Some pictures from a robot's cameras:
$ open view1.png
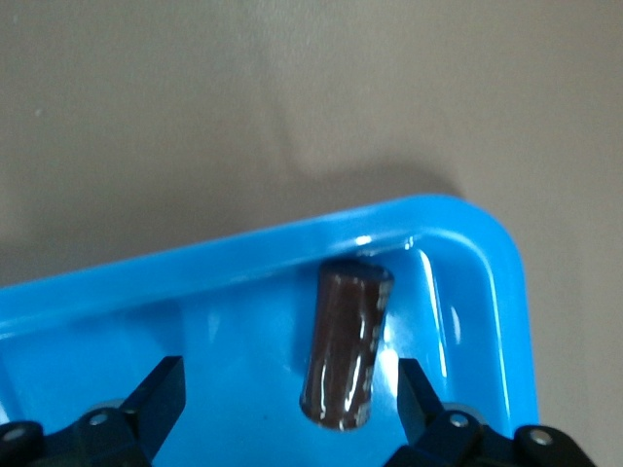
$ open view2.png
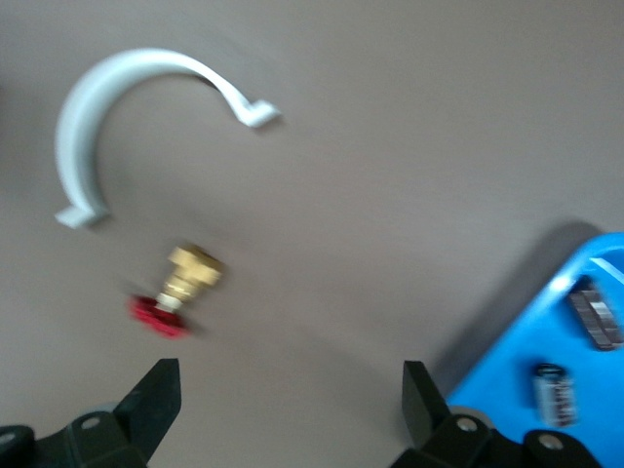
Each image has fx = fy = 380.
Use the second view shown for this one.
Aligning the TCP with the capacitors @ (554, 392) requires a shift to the right.
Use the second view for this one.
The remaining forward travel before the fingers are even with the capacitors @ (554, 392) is 0.15 m.
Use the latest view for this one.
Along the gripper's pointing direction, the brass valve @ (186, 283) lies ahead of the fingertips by 0.15 m.
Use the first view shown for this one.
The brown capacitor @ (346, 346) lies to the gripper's right.
